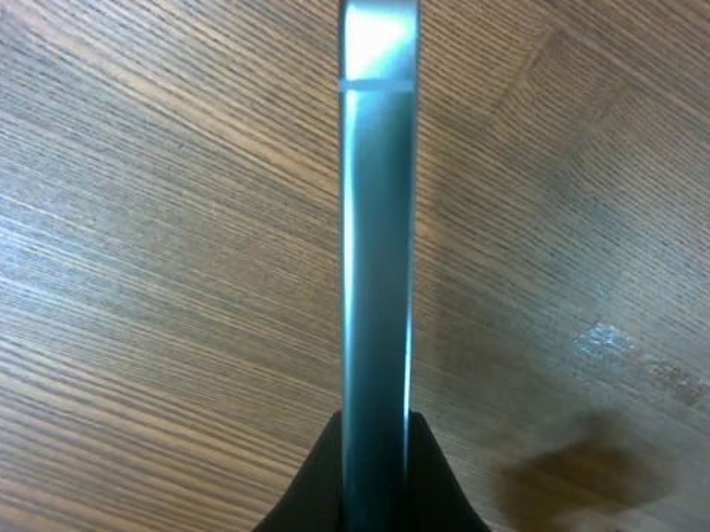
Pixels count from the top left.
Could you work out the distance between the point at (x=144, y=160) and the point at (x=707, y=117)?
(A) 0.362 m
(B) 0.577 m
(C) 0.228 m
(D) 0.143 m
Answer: C
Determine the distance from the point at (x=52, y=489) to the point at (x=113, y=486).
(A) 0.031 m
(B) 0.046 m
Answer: A
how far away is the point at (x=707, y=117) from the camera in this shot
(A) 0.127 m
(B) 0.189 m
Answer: B
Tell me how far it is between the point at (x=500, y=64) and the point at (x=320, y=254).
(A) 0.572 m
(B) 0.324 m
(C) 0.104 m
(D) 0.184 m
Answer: C
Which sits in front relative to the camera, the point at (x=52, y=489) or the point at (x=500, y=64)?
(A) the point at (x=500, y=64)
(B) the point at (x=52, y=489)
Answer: A
